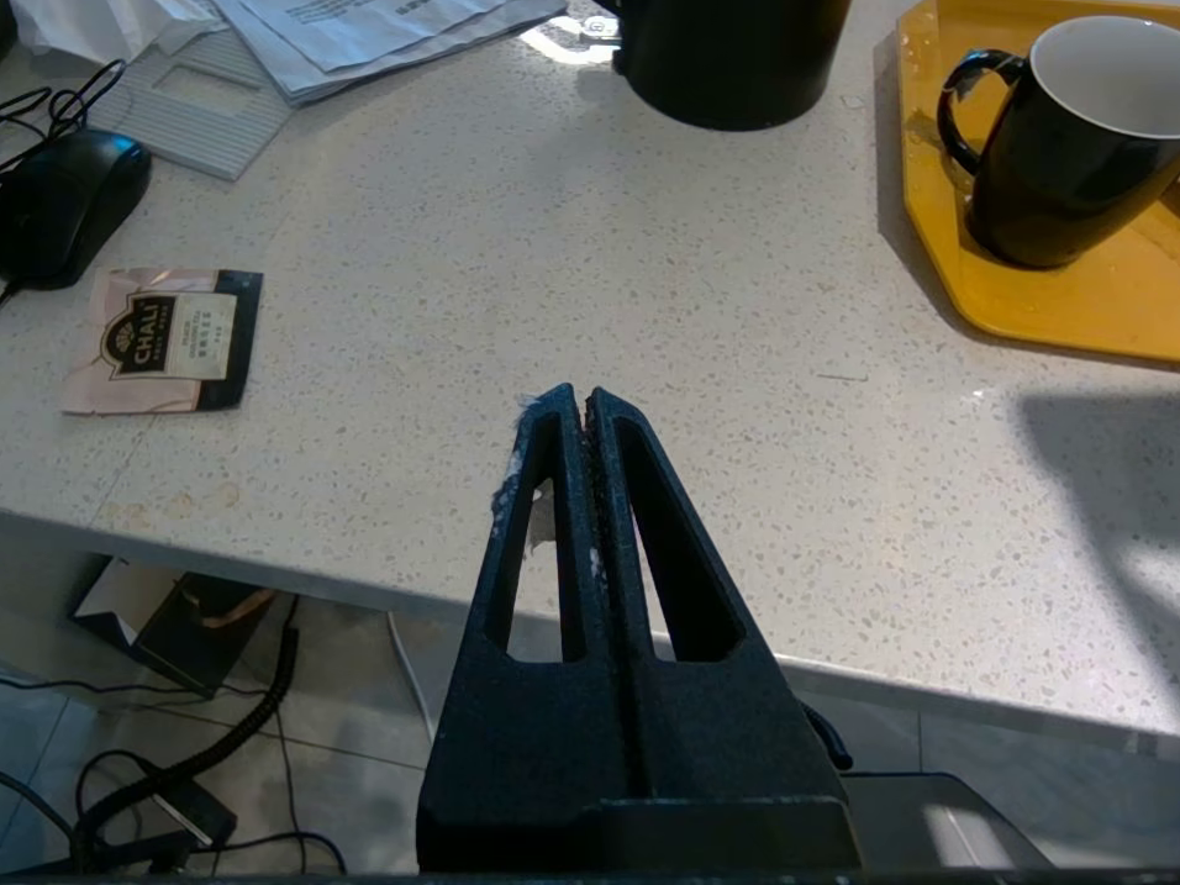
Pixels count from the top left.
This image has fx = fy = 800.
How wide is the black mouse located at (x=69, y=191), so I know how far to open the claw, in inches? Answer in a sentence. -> The real-world width of the black mouse located at (x=69, y=191) is close to 2.7 inches.
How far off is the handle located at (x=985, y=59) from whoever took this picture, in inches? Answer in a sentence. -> From the lens, the handle located at (x=985, y=59) is about 15.7 inches away.
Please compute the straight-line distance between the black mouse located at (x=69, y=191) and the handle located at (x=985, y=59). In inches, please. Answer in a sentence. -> In the real scene, the black mouse located at (x=69, y=191) and the handle located at (x=985, y=59) are separated by 19.6 inches, point to point.
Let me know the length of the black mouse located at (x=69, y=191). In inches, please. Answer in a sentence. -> Taking its longest dimension, the black mouse located at (x=69, y=191) measures about 4.4 inches.
